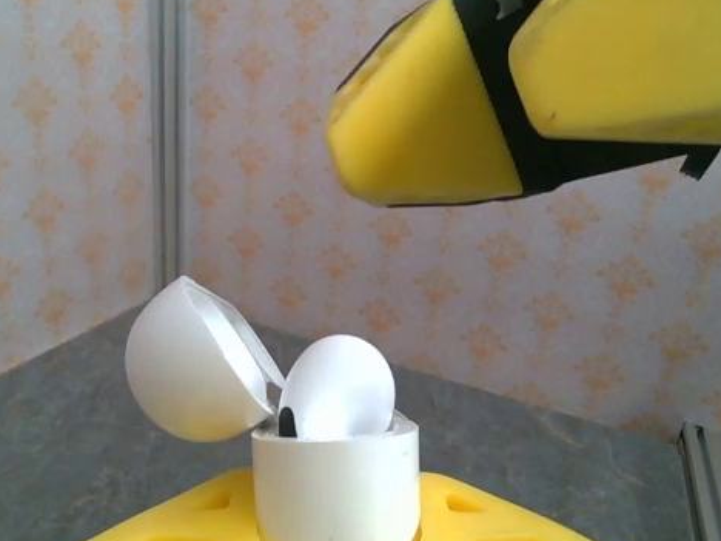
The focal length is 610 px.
farther one between point 90,127 and the case @ 336,530:
point 90,127
depth reading for point 45,228 (centimeters):
70
distance from camera to point 134,193 (centimeters):
83
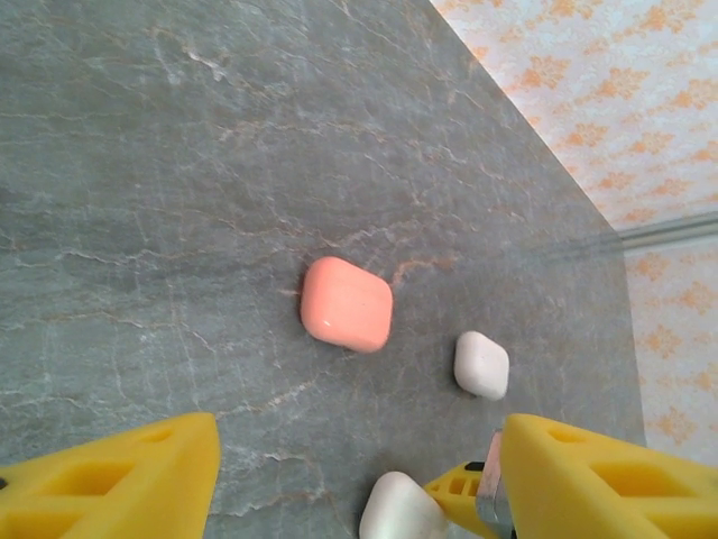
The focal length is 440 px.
farther one between the pink case @ 346,303 and point 555,445:
pink case @ 346,303
depth reading for the edge white case @ 399,511 (centimeters):
23
distance from camera to the small white case @ 481,365 (centimeters):
32
